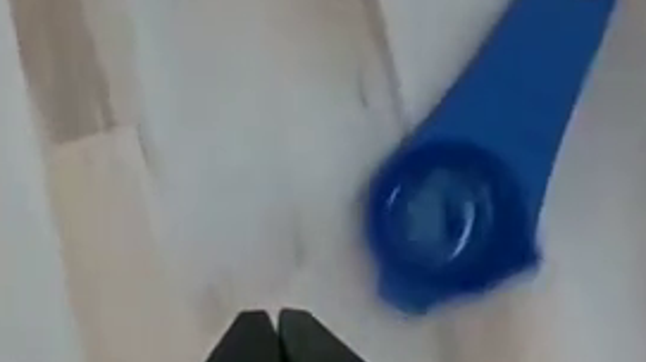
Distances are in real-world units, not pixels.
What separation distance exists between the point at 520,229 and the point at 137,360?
0.454 feet

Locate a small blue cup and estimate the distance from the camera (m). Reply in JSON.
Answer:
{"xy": [482, 139], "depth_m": 0.264}

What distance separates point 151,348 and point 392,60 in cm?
13.3

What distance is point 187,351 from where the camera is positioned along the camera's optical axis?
27.2 cm

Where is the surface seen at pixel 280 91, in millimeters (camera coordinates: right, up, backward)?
(-16, 32, -279)

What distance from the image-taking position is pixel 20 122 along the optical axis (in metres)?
0.28

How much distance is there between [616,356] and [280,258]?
11.7 centimetres

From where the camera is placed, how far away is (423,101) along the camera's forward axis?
0.923 ft

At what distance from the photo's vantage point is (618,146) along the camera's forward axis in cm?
28.2

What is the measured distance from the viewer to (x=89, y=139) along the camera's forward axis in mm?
275

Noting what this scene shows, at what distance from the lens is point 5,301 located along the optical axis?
0.885 ft

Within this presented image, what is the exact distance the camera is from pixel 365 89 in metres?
0.28

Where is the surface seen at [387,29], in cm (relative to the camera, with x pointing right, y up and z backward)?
(2.1, 5.3, -28.2)

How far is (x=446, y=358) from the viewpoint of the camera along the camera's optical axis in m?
0.28
